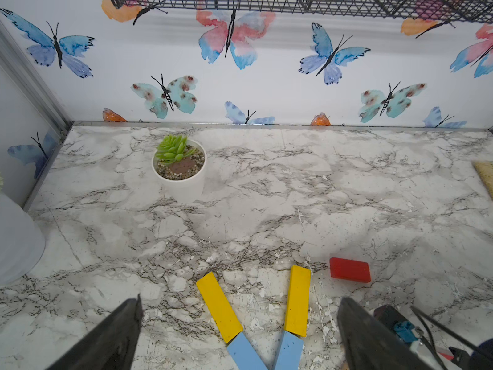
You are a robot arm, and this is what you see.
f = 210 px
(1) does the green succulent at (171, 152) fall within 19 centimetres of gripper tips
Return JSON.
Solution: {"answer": false}
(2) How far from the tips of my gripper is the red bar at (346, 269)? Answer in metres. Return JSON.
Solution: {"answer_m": 0.323}
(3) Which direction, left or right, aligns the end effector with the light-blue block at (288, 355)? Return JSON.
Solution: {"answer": "right"}
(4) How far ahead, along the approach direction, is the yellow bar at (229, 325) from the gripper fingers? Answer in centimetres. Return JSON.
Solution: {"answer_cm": 12.1}
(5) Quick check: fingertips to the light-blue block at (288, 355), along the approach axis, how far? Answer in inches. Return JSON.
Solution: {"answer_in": 3.7}
